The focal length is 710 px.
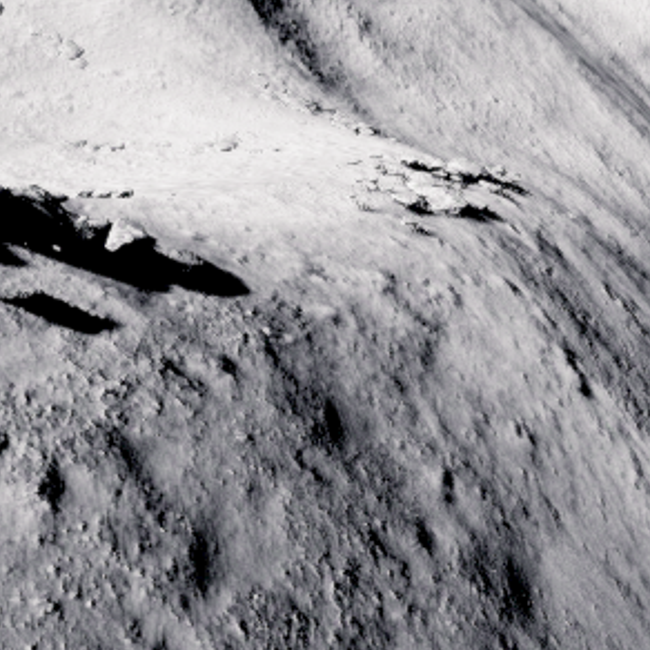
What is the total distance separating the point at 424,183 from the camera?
2785 centimetres

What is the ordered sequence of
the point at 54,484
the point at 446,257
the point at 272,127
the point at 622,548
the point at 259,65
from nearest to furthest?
1. the point at 54,484
2. the point at 622,548
3. the point at 446,257
4. the point at 272,127
5. the point at 259,65

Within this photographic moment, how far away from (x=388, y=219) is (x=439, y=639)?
1754cm

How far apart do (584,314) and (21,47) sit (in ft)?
160

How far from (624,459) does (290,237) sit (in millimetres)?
10538

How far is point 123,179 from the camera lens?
37004 mm

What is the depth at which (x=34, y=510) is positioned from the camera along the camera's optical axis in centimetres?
754

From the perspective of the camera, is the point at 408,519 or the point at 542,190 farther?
the point at 542,190

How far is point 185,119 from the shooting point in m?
51.0

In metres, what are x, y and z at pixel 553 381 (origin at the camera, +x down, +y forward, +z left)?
(1.58, 18.91, -6.01)

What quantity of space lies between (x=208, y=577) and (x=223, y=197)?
56.0 ft

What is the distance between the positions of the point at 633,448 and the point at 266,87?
47423 mm

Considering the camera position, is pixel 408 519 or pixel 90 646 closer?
pixel 90 646

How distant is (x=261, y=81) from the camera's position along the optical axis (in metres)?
60.9

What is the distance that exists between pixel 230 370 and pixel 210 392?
2.66 feet

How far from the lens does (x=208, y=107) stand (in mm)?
53548

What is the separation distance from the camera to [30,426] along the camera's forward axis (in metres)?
8.63

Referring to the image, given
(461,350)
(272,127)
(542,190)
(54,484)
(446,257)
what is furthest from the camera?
(542,190)

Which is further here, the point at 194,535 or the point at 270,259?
the point at 270,259

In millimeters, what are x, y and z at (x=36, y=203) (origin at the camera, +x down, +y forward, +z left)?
(-2057, 12686, 5052)

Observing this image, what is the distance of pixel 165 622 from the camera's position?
292 inches

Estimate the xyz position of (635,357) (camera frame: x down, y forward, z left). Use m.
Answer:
(1.23, 24.79, -10.64)

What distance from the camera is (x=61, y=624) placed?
266 inches
